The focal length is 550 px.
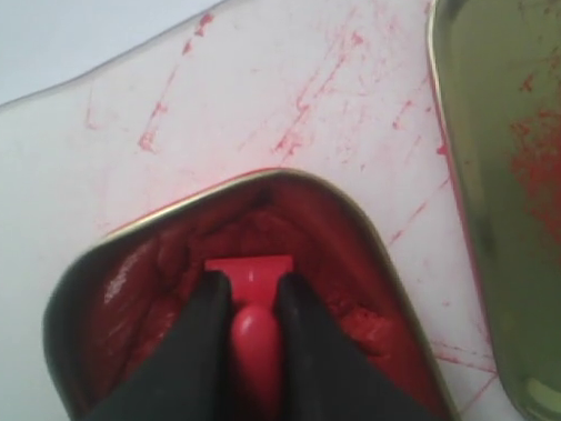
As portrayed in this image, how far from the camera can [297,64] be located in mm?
125

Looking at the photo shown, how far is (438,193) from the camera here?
0.131 meters

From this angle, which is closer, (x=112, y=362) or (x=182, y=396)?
(x=182, y=396)

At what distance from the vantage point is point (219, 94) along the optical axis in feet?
0.406

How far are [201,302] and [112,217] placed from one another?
35 mm

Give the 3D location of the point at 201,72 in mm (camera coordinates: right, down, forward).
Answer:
(-18, -31, 123)

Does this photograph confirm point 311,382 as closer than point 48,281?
Yes

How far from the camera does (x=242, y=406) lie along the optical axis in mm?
95

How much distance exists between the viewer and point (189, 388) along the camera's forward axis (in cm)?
7.9

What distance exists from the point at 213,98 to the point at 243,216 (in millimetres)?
29

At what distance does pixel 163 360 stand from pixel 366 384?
0.031 meters

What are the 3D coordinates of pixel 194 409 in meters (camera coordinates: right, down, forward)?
(-0.012, 0.027, 0.074)

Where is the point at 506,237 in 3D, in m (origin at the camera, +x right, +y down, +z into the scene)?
(0.052, 0.006, 0.131)

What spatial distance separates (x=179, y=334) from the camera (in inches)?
3.67

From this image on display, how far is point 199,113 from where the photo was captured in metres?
0.124

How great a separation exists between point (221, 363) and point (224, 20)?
0.075 meters

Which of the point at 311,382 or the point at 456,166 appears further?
the point at 456,166

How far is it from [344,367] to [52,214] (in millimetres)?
78

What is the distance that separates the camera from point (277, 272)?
114 mm

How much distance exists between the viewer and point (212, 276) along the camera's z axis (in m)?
0.113

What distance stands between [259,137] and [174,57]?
0.026 m
